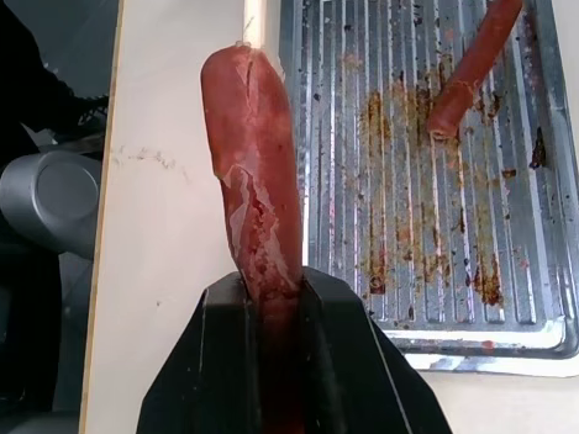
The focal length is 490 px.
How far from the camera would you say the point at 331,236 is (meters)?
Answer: Around 0.239 meters.
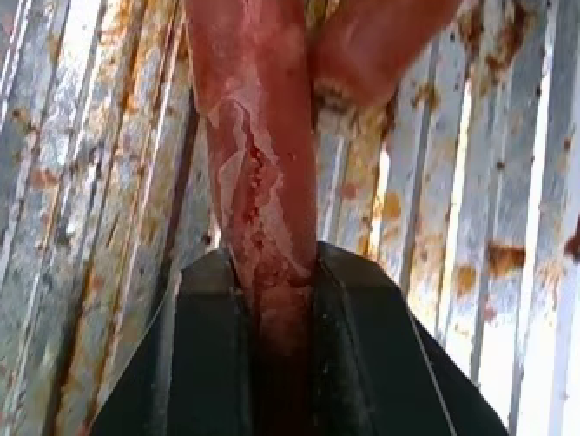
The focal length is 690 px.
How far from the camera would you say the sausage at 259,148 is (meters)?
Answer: Around 0.090 meters.
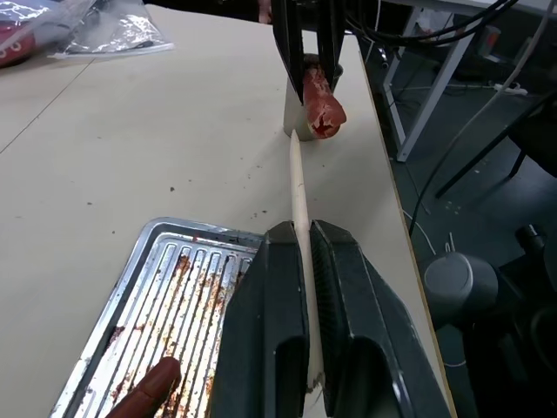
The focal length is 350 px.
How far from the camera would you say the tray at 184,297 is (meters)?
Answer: Around 0.235 meters.
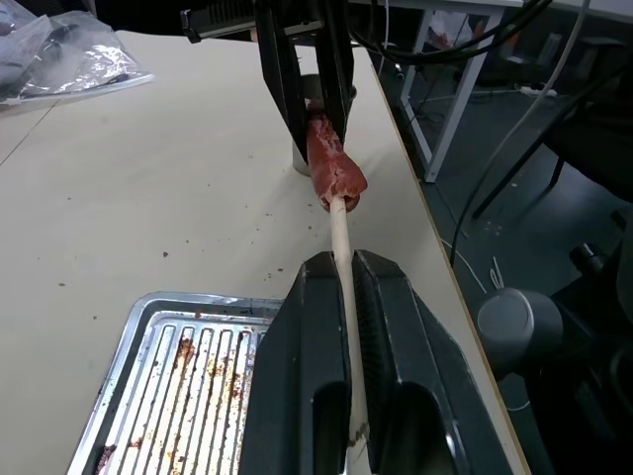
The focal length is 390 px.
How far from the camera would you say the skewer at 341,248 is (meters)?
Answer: Around 0.102 meters.
